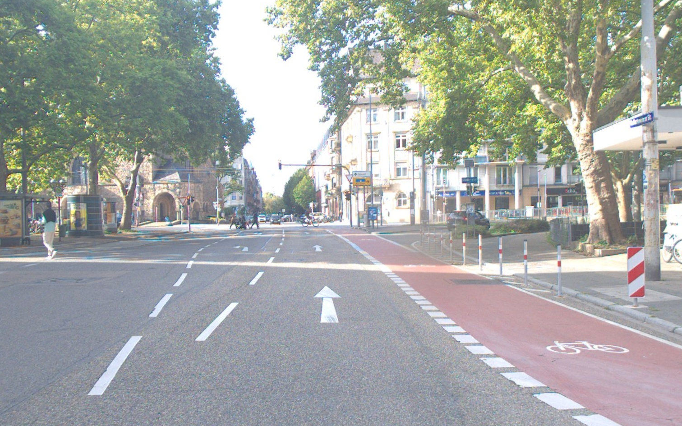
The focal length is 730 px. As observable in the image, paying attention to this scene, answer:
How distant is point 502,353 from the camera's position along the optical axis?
25.4 feet

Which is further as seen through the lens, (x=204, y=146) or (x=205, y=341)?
(x=204, y=146)

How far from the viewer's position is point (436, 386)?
6.38m

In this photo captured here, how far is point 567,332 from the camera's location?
9349mm

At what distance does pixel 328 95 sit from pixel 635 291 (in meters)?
17.8

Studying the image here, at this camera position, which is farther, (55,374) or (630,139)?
(630,139)

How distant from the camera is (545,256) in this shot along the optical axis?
22.3 meters

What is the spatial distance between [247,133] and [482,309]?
55.4 metres

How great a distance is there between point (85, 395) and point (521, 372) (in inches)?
154

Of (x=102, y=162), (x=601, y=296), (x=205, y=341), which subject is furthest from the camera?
(x=102, y=162)

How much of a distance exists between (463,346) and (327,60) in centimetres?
2343

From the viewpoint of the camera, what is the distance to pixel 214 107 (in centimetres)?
5215

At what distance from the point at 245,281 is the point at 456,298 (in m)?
5.08

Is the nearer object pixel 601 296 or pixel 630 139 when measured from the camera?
pixel 601 296

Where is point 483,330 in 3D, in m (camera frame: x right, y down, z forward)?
(1.84, 1.44, 9.38)

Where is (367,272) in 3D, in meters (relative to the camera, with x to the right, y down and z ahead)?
(0.67, 1.42, 18.23)

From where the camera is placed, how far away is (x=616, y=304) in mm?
11669

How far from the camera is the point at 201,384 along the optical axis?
643 cm

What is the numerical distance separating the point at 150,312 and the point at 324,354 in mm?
4084

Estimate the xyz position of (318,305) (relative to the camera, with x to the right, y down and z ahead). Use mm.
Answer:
(-367, 1437, 11790)

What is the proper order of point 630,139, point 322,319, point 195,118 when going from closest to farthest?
1. point 322,319
2. point 630,139
3. point 195,118

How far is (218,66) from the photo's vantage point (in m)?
66.4

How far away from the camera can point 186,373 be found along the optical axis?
22.2ft
